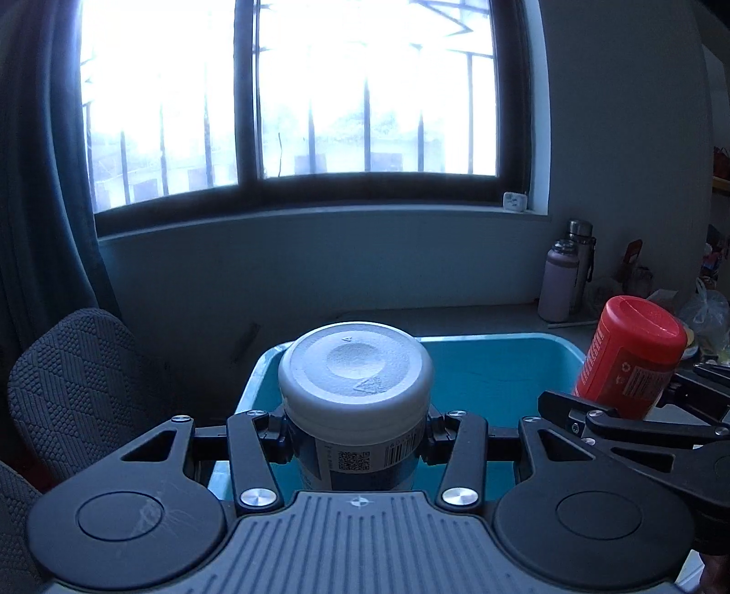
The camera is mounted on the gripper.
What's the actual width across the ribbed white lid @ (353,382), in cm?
Just about 4 centimeters.
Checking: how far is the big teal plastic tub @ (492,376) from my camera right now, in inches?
Approximately 13 inches.
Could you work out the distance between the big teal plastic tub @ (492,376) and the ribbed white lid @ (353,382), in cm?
About 29 centimeters apart.
